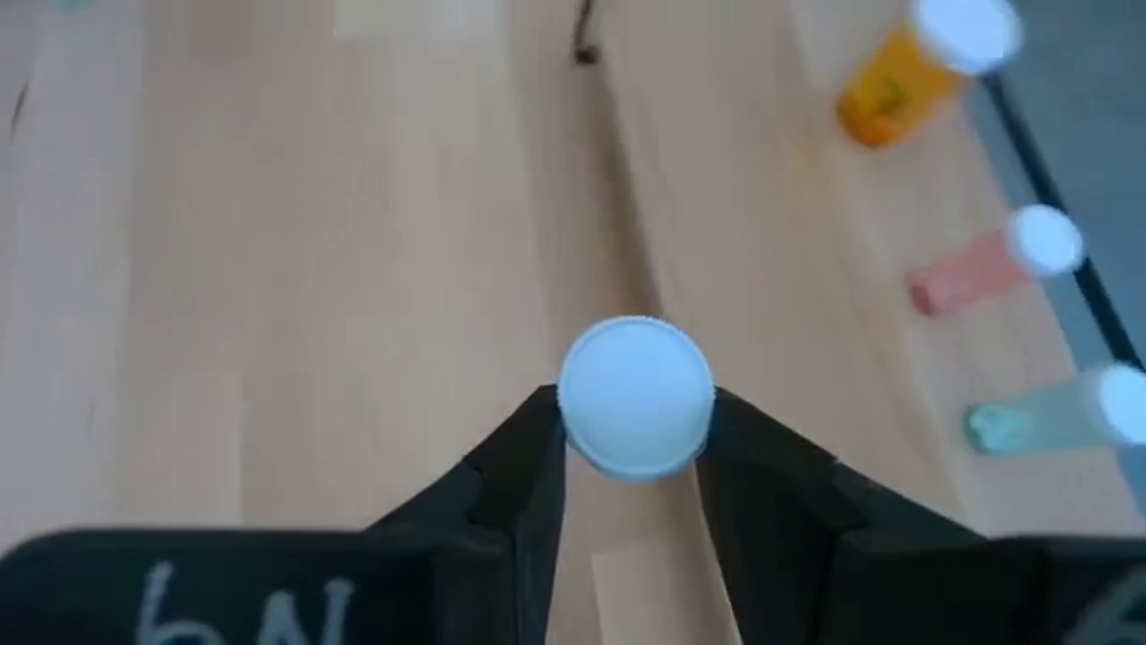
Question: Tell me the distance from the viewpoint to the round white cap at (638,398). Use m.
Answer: About 0.10m

